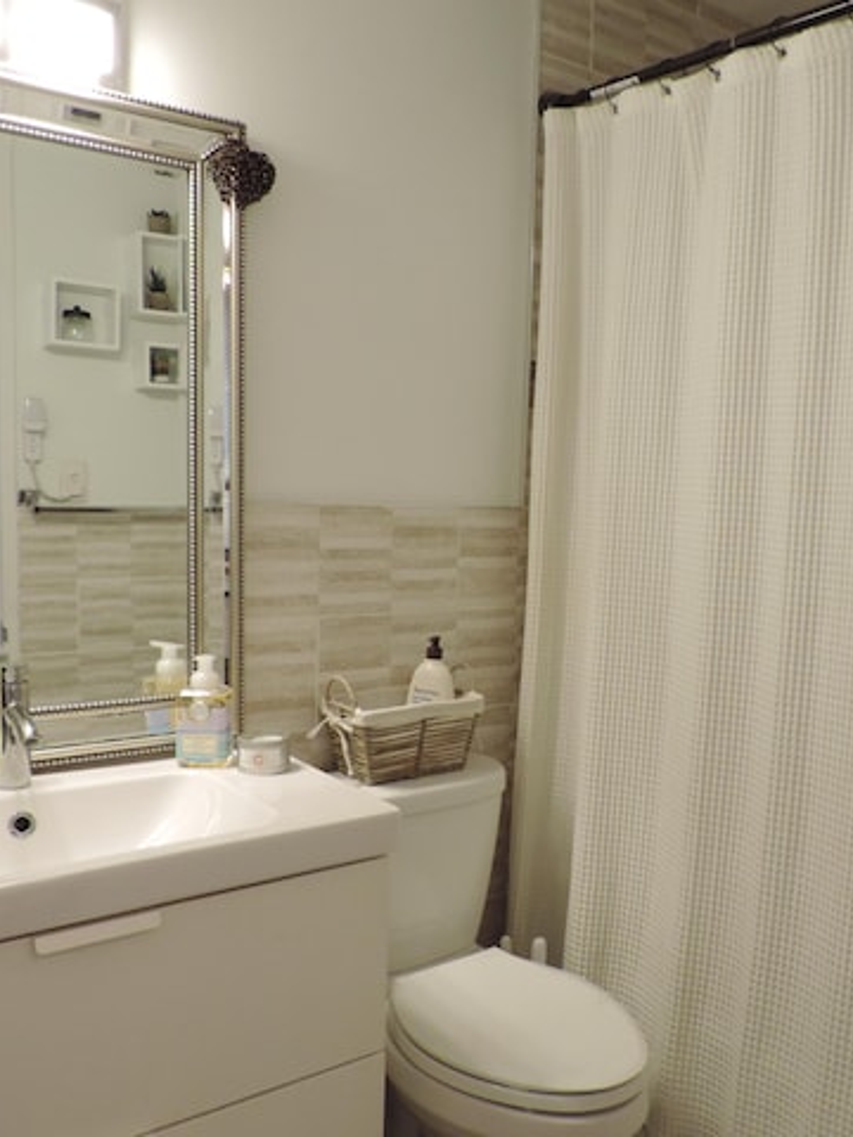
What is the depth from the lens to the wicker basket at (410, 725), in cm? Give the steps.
Edges: (313, 729), (473, 748)
True size across the line of sight ≈ 29.4 cm
Apparent size = √((473 − 313)² + (748 − 729)²) = 161 px
Focal length ≈ 980 px
Depth = focal length × true size ÷ apparent size = 980 × 29.4 ÷ 161 = 179.0 cm
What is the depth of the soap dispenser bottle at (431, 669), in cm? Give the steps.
Edges: (432, 634), (432, 702)
True size across the line of sight ≈ 13.1 cm
Apparent size = 702 − 634 = 68 px
Depth = focal length × true size ÷ apparent size = 980 × 13.1 ÷ 68 = 188.8 cm
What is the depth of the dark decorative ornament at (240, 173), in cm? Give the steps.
Edges: (217, 145), (263, 199)
True size across the line of sight ≈ 12.1 cm
Apparent size = √((263 − 217)² + (199 − 145)²) = 71 px
Depth = focal length × true size ÷ apparent size = 980 × 12.1 ÷ 71 = 167.0 cm
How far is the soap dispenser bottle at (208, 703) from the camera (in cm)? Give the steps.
Edges: (204, 653), (204, 767)
True size across the line of sight ≈ 19.2 cm
Apparent size = 767 − 653 = 114 px
Depth = focal length × true size ÷ apparent size = 980 × 19.2 ÷ 114 = 165.1 cm
